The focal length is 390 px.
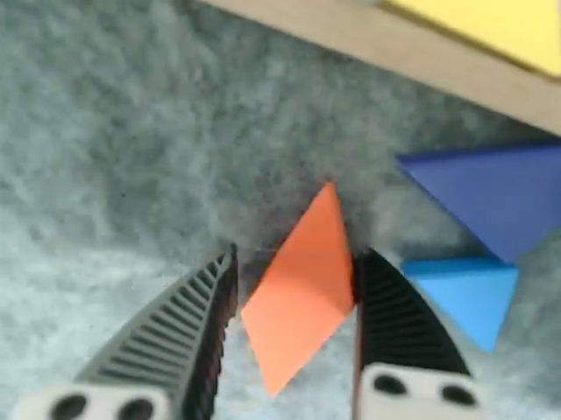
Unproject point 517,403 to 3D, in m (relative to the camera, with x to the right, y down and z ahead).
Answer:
(0.094, 0.075, 0.155)

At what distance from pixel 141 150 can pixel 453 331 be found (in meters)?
0.115

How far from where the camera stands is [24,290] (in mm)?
118

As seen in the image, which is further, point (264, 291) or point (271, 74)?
point (264, 291)

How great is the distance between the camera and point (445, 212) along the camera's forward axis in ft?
0.373

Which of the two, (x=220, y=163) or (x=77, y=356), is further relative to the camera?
(x=77, y=356)

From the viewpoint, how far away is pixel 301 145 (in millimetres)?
102

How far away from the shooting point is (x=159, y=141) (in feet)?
0.326

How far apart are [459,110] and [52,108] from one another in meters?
0.100

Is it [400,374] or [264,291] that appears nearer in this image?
[400,374]

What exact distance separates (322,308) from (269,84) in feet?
0.203

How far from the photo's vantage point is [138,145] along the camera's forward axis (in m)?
0.100

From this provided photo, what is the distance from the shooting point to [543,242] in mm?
119

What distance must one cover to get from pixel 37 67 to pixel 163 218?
0.046 m

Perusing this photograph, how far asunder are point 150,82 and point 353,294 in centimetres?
7.5

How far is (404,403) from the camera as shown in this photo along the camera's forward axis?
0.068 metres

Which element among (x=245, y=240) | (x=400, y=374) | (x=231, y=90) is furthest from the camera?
(x=245, y=240)

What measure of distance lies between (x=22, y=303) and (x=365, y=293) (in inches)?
4.02

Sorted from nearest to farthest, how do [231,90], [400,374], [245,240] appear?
1. [400,374]
2. [231,90]
3. [245,240]

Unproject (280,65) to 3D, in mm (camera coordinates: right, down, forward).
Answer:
(0, -34, 92)

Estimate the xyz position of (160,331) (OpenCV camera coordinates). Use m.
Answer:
(-0.027, 0.027, 0.089)

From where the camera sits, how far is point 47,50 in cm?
8.9

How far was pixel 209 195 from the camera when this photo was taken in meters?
0.108
